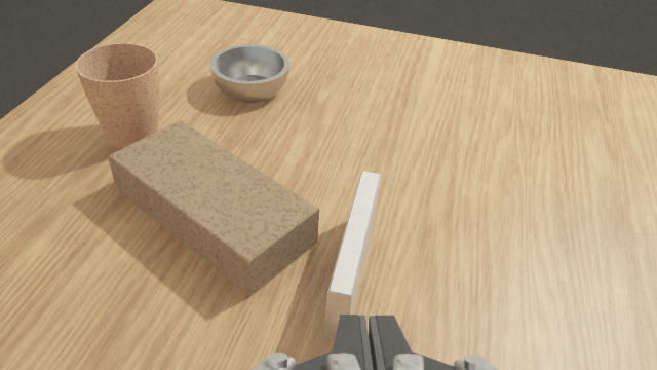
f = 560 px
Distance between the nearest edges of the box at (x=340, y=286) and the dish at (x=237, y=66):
130 millimetres
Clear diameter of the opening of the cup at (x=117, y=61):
47 millimetres
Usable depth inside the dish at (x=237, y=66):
21 millimetres
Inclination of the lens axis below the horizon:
41 degrees
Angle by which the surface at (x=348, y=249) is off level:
0 degrees
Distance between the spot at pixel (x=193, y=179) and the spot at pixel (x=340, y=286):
115 millimetres
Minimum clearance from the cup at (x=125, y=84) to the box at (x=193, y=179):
20 millimetres
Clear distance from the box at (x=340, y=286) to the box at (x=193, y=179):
18 millimetres
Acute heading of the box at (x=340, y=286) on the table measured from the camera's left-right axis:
77 degrees
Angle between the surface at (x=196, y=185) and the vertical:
90 degrees
